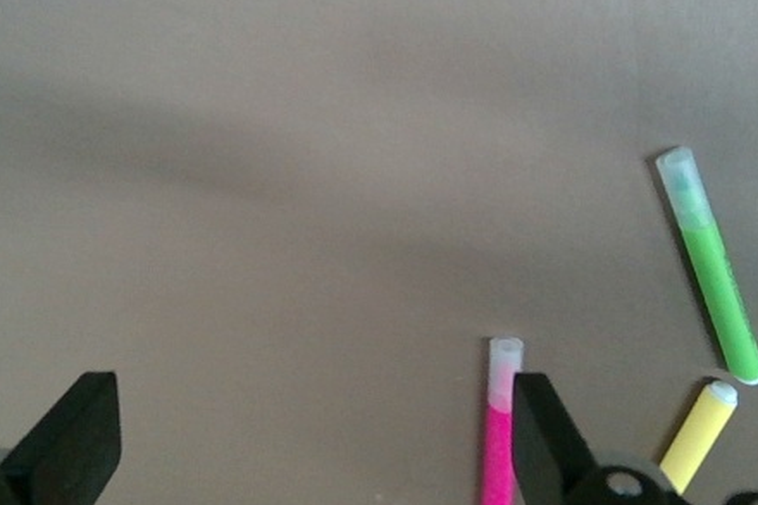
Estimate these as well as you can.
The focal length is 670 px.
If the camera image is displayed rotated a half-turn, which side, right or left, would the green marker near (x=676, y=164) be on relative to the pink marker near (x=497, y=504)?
left
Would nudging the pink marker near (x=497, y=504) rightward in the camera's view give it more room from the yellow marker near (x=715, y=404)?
no
